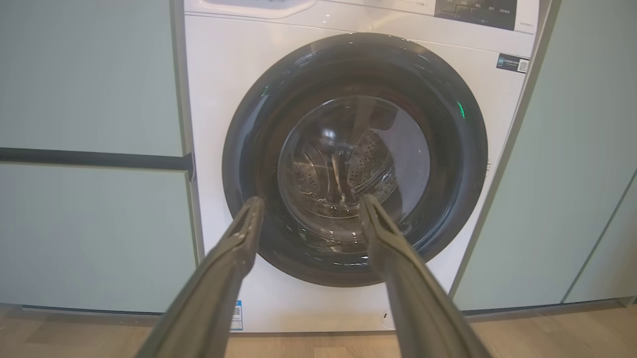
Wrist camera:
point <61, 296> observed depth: 0.54 metres
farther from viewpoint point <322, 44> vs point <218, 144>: point <218, 144>
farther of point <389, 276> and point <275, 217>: point <275, 217>
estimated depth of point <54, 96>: 0.39 metres
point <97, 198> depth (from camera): 0.46 metres
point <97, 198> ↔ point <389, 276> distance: 0.59 metres
